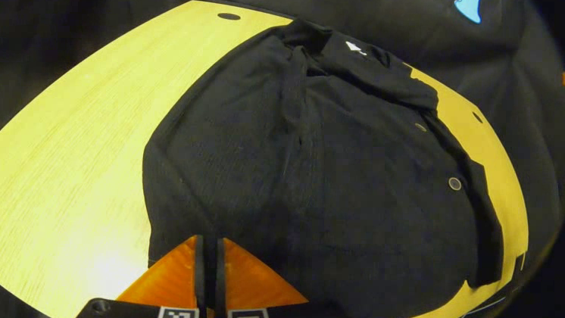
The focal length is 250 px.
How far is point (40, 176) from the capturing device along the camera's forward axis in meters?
0.105

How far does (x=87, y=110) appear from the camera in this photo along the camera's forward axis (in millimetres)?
156

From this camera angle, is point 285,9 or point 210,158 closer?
point 210,158

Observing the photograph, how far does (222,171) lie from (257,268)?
0.270 feet

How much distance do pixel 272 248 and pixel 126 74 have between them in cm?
23.9

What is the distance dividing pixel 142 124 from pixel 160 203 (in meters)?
0.085

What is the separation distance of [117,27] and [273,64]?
2.140 feet

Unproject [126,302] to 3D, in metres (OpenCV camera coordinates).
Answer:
(-0.051, 0.063, 0.059)

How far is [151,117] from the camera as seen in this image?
178 millimetres

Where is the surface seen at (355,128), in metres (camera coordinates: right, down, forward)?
(0.078, -0.034, 0.243)

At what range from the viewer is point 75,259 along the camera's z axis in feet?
0.294

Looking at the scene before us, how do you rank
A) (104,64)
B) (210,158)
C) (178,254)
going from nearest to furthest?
(178,254) < (210,158) < (104,64)

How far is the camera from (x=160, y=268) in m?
0.091

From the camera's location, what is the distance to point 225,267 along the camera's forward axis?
10.0cm

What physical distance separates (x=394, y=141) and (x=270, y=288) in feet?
0.740

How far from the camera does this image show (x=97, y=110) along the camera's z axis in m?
0.160

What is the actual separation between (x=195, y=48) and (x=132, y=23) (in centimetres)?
58.6

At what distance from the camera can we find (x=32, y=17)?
0.579 ft

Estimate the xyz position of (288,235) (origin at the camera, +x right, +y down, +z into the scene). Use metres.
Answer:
(0.006, 0.054, 0.146)

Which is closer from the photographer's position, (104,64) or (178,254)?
(178,254)

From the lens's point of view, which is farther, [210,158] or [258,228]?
[210,158]

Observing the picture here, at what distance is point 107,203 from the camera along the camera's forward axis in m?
0.121

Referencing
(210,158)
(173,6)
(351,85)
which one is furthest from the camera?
(173,6)
